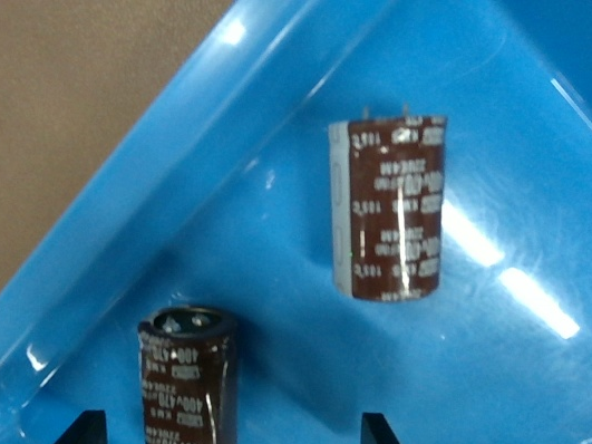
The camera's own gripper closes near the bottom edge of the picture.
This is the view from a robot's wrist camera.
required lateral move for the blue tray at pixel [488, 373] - Right.
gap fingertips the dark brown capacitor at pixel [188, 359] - 2 in.
